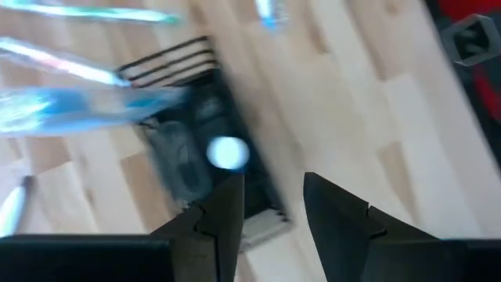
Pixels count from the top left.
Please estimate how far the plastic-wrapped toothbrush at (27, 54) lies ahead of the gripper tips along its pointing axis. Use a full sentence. Projected onto the approach axis, the distance from the fingertips to the plastic-wrapped toothbrush at (27, 54) comes to 7.3 inches.
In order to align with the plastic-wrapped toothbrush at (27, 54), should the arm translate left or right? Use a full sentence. Horizontally, the plastic-wrapped toothbrush at (27, 54) is offset from the gripper to the left.
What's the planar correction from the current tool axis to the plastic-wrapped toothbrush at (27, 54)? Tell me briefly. Move the gripper 9.9 inches left and 2.1 inches up.
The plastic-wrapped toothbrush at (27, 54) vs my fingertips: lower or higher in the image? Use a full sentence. The plastic-wrapped toothbrush at (27, 54) is higher in the image.
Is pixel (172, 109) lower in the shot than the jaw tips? No.
